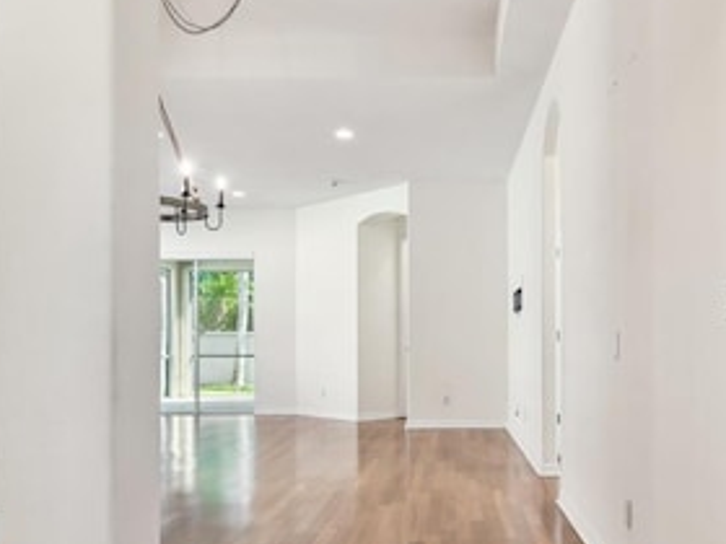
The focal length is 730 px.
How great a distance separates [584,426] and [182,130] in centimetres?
451

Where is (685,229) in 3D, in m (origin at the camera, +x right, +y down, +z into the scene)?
(0.96, -0.12, 2.09)

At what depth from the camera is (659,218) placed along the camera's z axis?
2361 mm

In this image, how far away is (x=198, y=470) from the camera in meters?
5.84

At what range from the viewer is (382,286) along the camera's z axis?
31.3ft

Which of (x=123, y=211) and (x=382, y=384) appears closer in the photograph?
(x=123, y=211)

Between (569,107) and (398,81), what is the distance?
152cm

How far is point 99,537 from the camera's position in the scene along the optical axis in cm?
190

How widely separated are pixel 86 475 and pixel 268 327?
8.10 metres

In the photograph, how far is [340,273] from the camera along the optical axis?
30.9 feet

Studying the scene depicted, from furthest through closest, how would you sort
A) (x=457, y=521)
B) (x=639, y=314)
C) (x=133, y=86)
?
(x=457, y=521), (x=639, y=314), (x=133, y=86)

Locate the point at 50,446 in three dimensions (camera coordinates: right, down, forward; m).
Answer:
(-0.79, 0.46, 1.95)

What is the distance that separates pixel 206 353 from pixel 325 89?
249 inches

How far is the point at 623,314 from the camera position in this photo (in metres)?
2.80

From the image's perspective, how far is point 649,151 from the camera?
2500 mm

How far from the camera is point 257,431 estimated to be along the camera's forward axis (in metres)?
8.18

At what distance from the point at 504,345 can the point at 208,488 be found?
4047 millimetres

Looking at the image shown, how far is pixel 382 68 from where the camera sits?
5.26 meters

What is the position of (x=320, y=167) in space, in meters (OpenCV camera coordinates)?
(-0.40, -1.05, 7.83)

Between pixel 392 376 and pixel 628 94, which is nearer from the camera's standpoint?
pixel 628 94

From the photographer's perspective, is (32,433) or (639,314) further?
(639,314)

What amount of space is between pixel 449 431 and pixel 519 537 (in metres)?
4.21

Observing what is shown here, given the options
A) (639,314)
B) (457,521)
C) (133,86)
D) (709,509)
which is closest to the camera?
(709,509)
